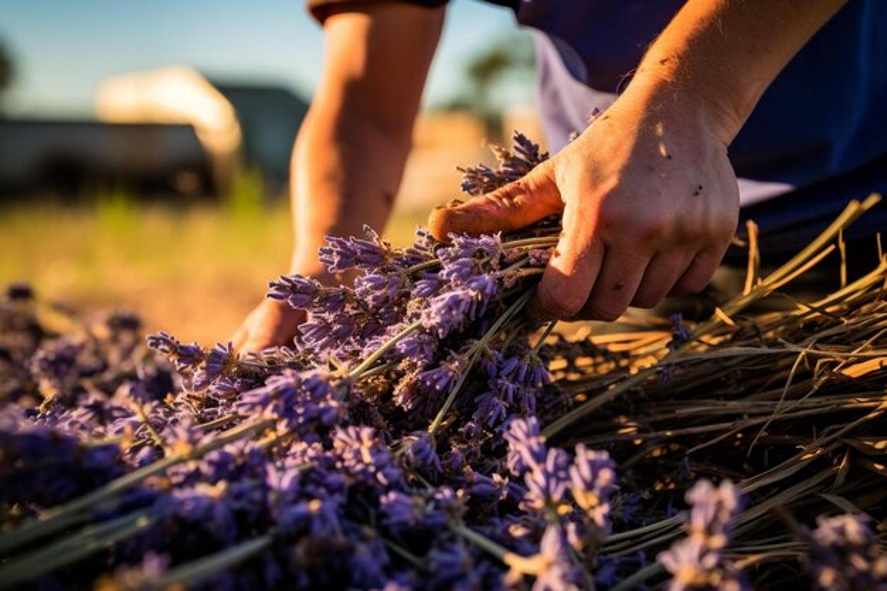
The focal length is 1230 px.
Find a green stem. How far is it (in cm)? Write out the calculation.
Position in the image: (727, 311)
Opposite edges: (546, 435), (877, 200)
Size in pixels = sqrt((877 - 546)**2 + (435 - 200)**2) = 406 px
Real size ~ 22.0 cm
Depth = focal length * real size / size in pixels = 1230 * 22.0 / 406 = 66.7 cm
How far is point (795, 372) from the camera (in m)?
0.666
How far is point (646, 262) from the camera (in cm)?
61.6
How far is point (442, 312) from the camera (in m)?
0.572
